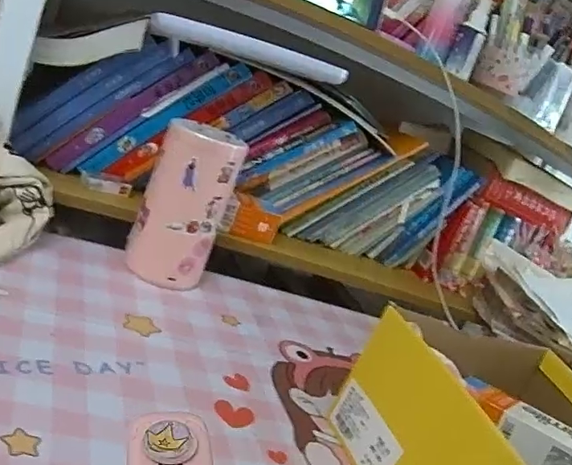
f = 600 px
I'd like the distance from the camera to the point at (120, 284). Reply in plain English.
The point at (120, 284) appears at a camera distance of 23.1 in.
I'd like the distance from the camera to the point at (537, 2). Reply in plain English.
The point at (537, 2) appears at a camera distance of 30.1 in.
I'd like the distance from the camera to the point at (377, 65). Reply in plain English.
The point at (377, 65) appears at a camera distance of 32.0 in.
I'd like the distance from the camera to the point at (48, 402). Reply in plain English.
The point at (48, 402) appears at a camera distance of 15.0 in.
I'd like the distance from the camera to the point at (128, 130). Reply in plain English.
The point at (128, 130) appears at a camera distance of 28.0 in.
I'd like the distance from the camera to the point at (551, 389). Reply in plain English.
The point at (551, 389) appears at a camera distance of 22.8 in.
